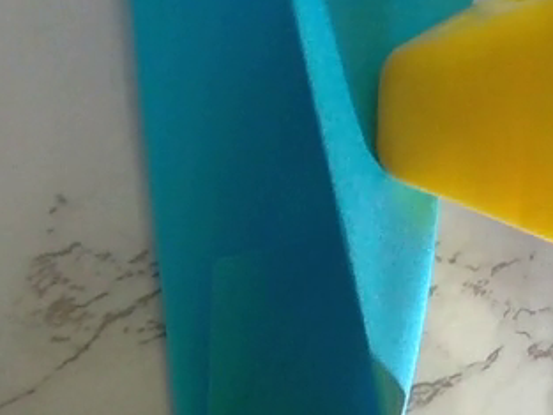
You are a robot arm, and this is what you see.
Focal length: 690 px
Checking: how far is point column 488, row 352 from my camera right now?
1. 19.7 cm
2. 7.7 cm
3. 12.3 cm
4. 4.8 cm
3. 12.3 cm
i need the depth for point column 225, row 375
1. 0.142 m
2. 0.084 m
2. 0.084 m
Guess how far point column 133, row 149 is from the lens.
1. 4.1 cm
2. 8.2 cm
2. 8.2 cm
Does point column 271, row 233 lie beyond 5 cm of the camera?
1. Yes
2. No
1. Yes
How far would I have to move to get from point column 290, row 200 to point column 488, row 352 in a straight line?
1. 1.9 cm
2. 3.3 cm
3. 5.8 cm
3. 5.8 cm
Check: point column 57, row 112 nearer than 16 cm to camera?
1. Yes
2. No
1. Yes
